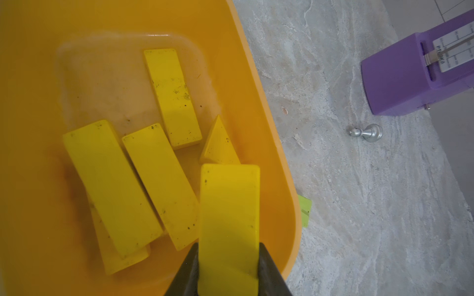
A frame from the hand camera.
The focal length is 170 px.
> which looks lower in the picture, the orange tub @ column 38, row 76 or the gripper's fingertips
The gripper's fingertips
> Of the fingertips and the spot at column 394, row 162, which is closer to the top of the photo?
The spot at column 394, row 162
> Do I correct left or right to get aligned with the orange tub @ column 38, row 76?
Left
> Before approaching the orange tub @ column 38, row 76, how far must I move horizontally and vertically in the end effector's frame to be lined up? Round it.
14 centimetres to the left, 8 centimetres up
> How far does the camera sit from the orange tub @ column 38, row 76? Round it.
Approx. 12 centimetres
